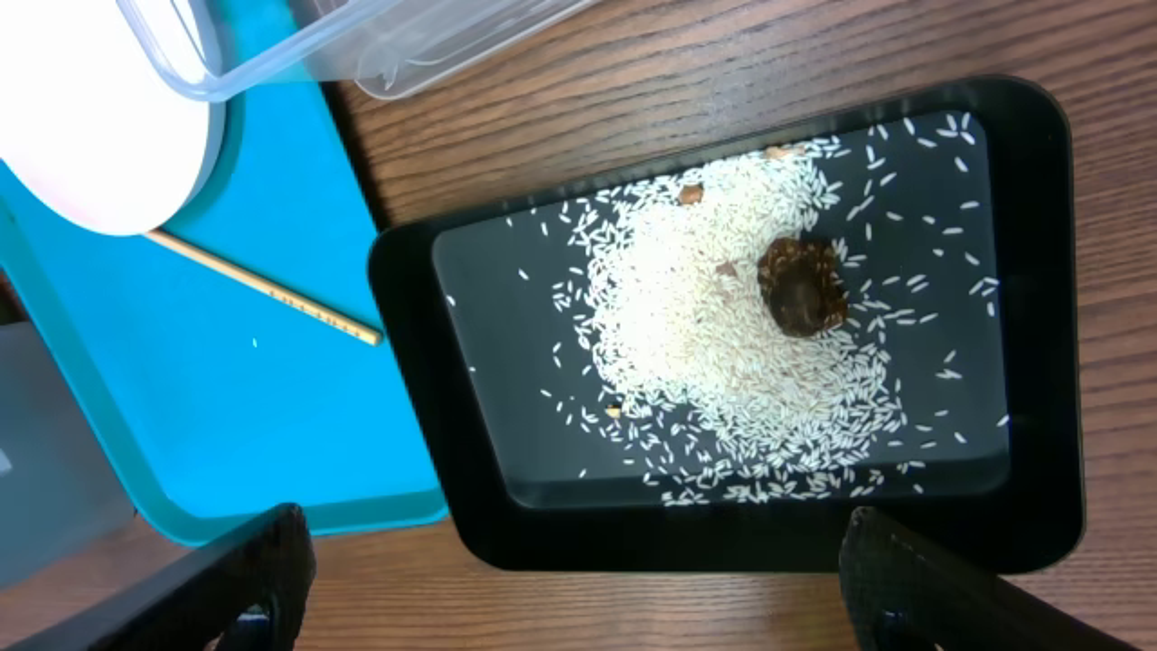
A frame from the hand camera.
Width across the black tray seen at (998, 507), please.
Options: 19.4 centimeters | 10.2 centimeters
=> 19.4 centimeters
